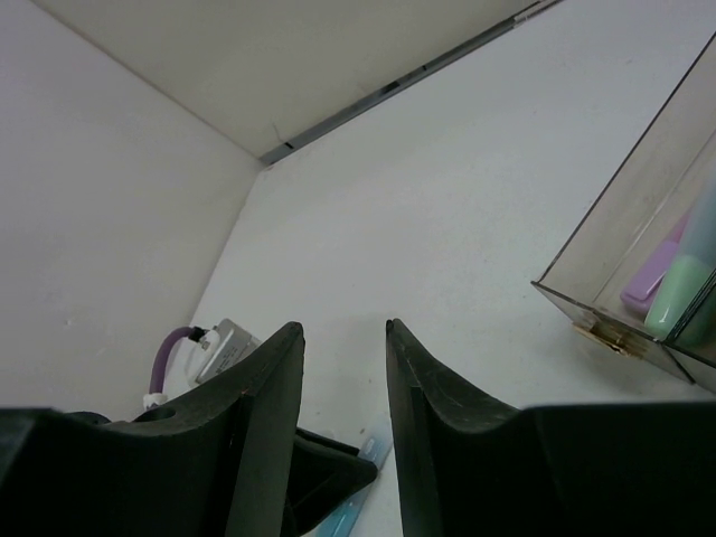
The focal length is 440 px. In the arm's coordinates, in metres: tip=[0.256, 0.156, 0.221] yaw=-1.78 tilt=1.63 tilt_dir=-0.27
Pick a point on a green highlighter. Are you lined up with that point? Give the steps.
Green highlighter: pixel (691, 267)
Going straight down, the gripper lands at: (593, 479)
Error right in the image ≈ 0.099 m
Error up in the image ≈ 0.071 m
Image right, in the arm's axes = (cos(yaw), sin(yaw)) = (cos(-1.78), sin(-1.78)) = (-0.208, -0.978)
Image up, in the arm's axes = (-sin(yaw), cos(yaw)) = (0.978, -0.208)
Move = error right × image right + error up × image up = 0.099 × (-0.208, -0.978) + 0.071 × (0.978, -0.208) = (0.049, -0.112) m
Goal = tip + move = (0.256, 0.156) + (0.049, -0.112) = (0.305, 0.044) m
Length of the move = √(0.049² + (-0.112)²) = 0.122 m
Lined up (within 0.02 m)? 0.122 ≥ 0.02, so no
